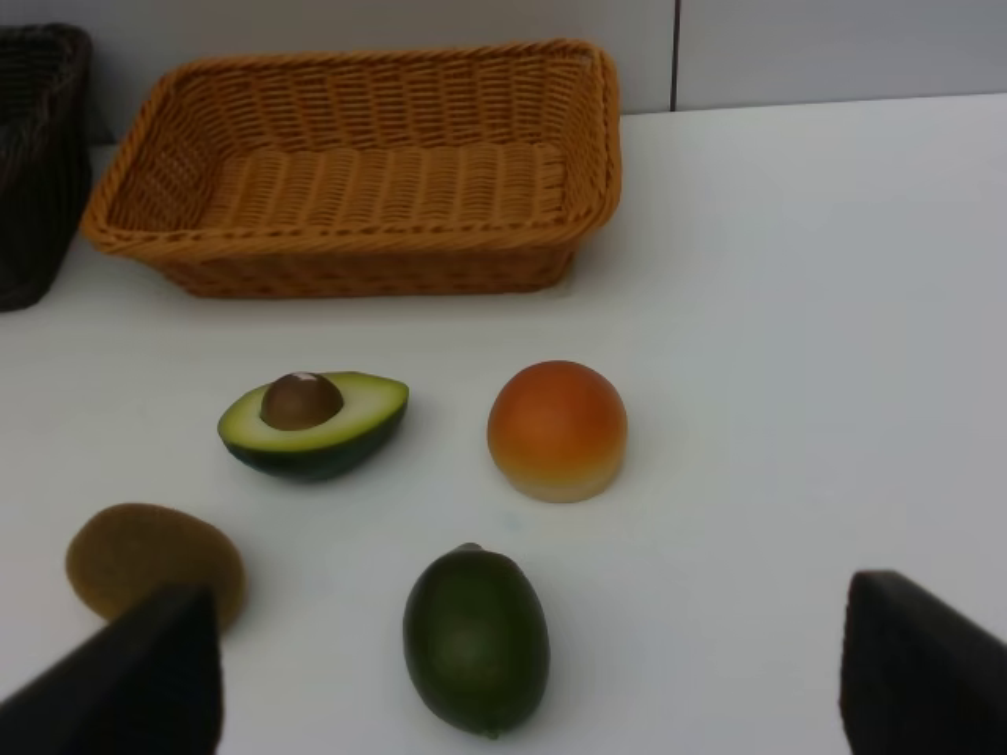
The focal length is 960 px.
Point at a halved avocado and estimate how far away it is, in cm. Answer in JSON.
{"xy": [317, 422], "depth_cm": 44.9}
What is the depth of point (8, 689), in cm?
40.9
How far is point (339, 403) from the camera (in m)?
0.459
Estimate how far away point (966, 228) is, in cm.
57.7
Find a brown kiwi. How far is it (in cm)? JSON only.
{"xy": [150, 557], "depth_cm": 39.7}
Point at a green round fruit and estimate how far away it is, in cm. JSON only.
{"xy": [474, 631], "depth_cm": 35.2}
